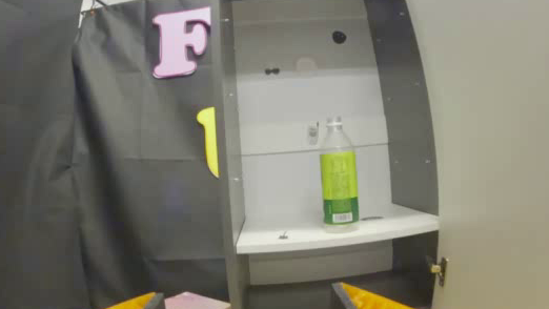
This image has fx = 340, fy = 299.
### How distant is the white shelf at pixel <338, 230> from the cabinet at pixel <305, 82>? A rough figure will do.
~46cm

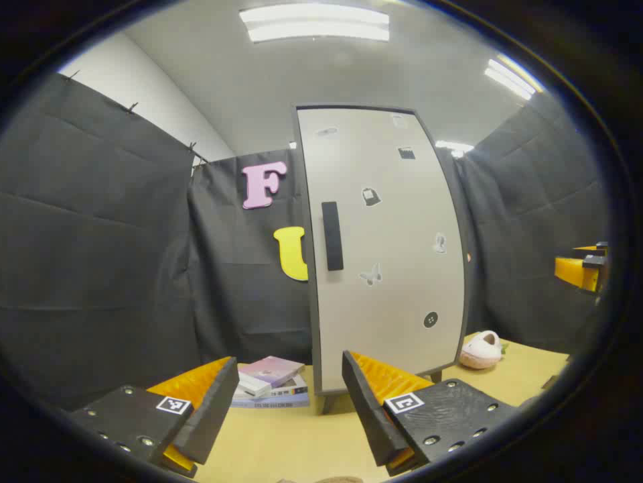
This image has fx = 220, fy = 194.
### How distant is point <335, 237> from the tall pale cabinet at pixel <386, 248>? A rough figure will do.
~12cm

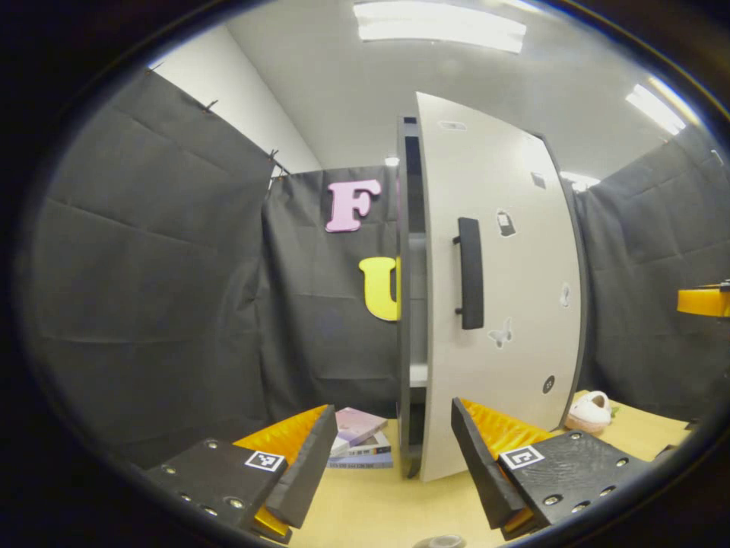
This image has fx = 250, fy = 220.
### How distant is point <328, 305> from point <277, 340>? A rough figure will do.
~32cm

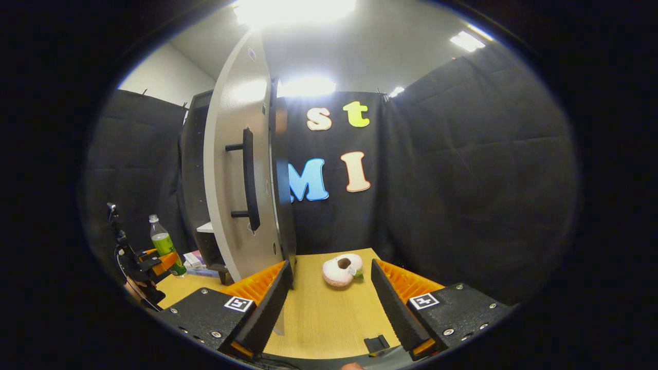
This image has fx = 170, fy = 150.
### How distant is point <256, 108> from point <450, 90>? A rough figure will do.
~81cm

